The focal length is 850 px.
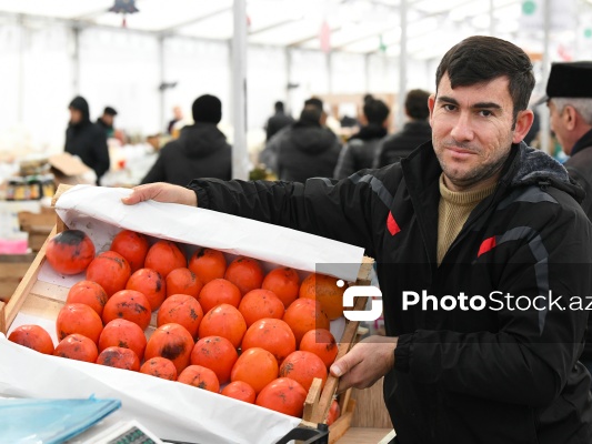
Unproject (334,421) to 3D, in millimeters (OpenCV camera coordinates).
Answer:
(104, 532, 2257)

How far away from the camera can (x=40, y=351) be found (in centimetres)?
205

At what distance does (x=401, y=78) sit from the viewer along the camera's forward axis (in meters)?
7.33

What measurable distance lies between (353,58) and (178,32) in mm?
9028

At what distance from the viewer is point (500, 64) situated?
73.6 inches

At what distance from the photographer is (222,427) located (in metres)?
1.87

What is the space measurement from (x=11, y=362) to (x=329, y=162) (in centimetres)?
516

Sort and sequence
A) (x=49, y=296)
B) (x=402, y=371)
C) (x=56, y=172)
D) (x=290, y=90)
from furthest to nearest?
(x=290, y=90), (x=56, y=172), (x=49, y=296), (x=402, y=371)

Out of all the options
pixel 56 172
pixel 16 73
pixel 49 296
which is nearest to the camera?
pixel 49 296

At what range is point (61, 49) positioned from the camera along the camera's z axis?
13.0 metres

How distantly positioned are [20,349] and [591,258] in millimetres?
1313

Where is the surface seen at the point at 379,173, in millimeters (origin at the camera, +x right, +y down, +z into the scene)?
(227, -132, 2305)

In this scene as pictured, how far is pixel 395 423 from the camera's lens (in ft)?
7.10

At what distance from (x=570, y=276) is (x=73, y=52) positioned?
12407 mm

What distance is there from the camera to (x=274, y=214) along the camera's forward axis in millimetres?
2412

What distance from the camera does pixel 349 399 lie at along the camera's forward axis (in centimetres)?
242

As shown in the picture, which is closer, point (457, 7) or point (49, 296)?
point (49, 296)

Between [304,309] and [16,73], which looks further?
[16,73]

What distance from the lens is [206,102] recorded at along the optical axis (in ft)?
18.2

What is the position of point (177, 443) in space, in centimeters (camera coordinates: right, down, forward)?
(-26, 49, 187)

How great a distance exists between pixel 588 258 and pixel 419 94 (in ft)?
13.1

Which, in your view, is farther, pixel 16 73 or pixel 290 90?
pixel 290 90

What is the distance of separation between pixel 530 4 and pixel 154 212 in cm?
727
